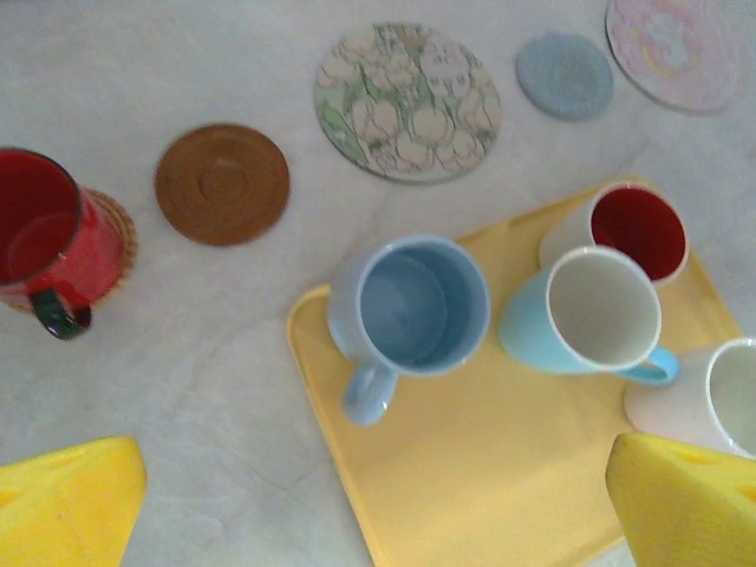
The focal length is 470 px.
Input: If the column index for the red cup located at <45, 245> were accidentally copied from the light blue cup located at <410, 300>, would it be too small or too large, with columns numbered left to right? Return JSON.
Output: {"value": "too large"}
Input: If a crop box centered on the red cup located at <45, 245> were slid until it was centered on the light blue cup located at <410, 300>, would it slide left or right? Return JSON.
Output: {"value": "right"}
